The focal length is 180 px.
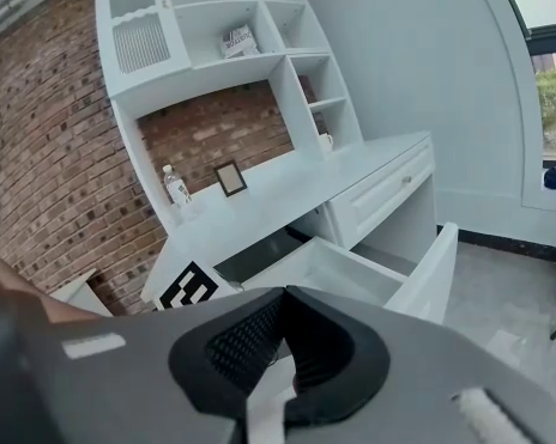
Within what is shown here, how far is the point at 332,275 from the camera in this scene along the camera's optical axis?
1.362ft

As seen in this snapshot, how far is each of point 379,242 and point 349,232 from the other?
0.837m

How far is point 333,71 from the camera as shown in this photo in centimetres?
68.7

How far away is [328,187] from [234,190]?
511 mm

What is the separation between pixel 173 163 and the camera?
76.1 centimetres

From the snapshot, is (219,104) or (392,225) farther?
(392,225)

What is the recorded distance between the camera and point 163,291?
0.543 ft

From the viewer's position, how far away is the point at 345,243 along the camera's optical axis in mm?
407

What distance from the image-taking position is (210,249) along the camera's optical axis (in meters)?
0.347

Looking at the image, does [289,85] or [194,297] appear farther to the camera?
[289,85]

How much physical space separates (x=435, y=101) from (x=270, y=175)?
36.31 inches

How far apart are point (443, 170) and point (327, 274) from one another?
0.927 m

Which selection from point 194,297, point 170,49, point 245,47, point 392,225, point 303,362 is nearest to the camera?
point 303,362

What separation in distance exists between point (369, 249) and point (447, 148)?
2.581 ft

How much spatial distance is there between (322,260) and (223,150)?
0.716 m

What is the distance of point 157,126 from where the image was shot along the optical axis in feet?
2.248

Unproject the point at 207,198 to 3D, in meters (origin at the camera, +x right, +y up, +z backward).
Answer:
(-0.323, 0.106, -0.800)

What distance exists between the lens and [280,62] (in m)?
0.613

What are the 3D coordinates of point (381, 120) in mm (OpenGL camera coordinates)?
(624, 598, -885)

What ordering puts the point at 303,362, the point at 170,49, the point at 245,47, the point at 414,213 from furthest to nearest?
the point at 414,213, the point at 245,47, the point at 170,49, the point at 303,362

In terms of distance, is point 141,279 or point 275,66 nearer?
point 275,66

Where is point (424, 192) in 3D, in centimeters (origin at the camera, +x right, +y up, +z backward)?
(65.0, 11.7, -65.9)

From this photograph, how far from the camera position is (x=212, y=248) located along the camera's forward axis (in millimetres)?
349
